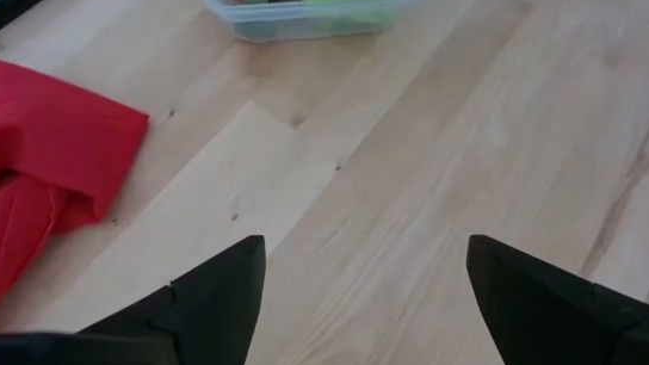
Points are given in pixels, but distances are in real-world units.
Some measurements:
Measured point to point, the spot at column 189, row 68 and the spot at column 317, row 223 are 171 millimeters apart.
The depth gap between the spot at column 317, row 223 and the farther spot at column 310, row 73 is 48 millimeters.
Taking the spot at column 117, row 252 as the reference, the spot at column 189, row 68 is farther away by 57 millimeters.
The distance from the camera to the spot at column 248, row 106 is 314 millimeters.
